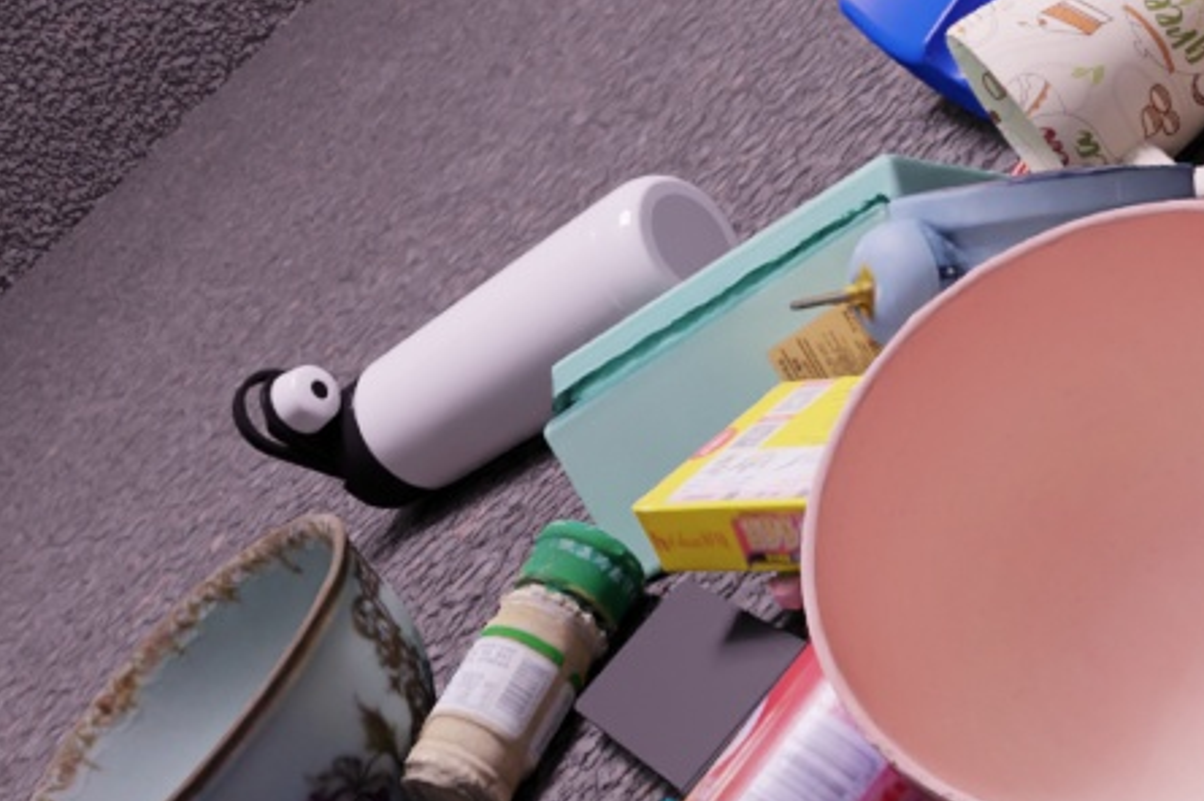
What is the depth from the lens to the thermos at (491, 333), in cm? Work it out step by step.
Edge pixels: (251, 448), (721, 208)
Physical size across the view ~ 22.3 cm
Size in the image = sqrt((721 - 251)**2 + (448 - 208)**2) = 528 px
Focal length ~ 2480 px
Depth = focal length * physical size / size in the image = 2480 * 22.3 / 528 = 104.7 cm
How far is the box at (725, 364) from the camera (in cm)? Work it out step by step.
Edge pixels: (909, 157), (590, 520)
Physical size across the view ~ 16.3 cm
Size in the image = sqrt((909 - 590)**2 + (520 - 157)**2) = 483 px
Depth = focal length * physical size / size in the image = 2480 * 16.3 / 483 = 83.7 cm
